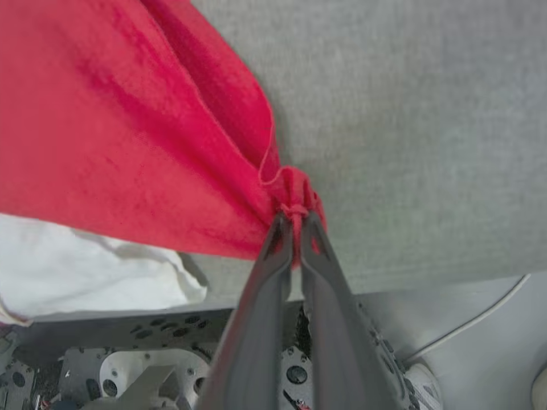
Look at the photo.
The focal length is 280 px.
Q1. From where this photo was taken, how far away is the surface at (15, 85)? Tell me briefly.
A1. The camera is 12.7cm from the surface at (15, 85).

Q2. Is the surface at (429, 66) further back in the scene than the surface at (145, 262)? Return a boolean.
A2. false

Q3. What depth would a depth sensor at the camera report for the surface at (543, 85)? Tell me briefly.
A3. 9.9cm or so.

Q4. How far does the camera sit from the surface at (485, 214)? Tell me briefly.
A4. Maybe 11.0cm.

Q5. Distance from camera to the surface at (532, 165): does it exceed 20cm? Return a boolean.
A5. false

